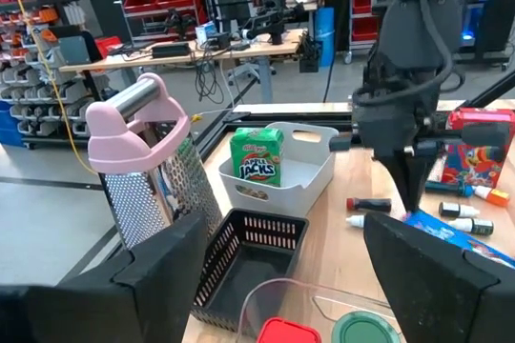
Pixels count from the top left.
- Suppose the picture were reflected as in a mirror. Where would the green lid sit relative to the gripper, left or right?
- Left
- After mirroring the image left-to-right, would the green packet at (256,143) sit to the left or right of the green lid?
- Right
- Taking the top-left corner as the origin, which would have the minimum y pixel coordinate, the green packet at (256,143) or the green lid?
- The green packet
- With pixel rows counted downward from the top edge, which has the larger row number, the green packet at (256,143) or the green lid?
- The green lid
